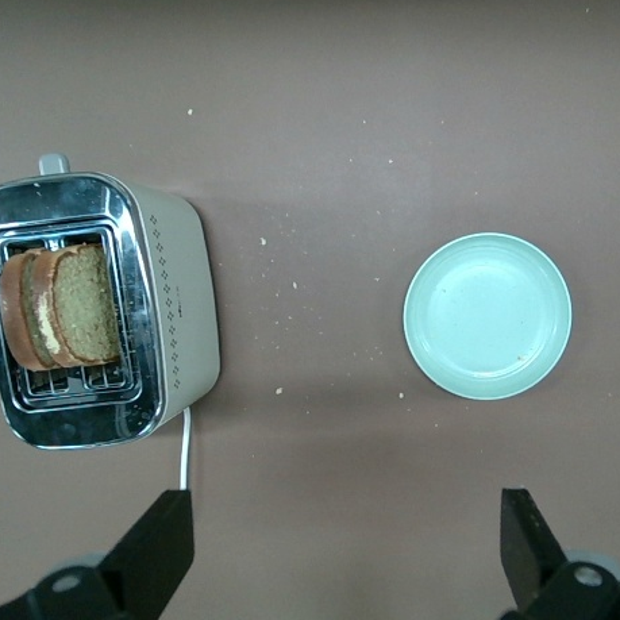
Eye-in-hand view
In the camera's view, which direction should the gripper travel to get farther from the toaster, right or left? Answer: right
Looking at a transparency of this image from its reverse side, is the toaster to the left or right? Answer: right
